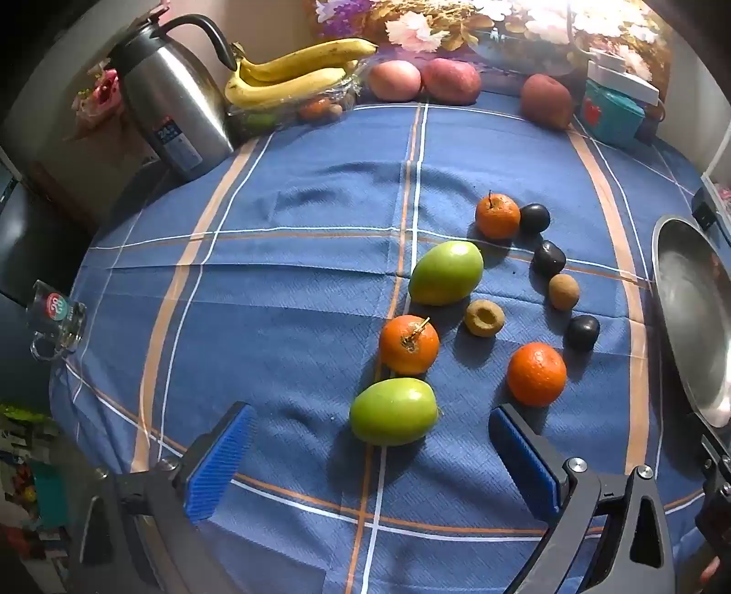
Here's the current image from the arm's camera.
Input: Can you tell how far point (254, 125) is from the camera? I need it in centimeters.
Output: roughly 30.5 cm
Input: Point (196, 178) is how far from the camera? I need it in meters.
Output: roughly 0.315 m
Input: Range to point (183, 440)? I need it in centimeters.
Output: roughly 18.8 cm
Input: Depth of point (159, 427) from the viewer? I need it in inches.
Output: roughly 7.7 in
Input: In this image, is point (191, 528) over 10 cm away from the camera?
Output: no
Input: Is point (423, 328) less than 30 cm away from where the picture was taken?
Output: yes
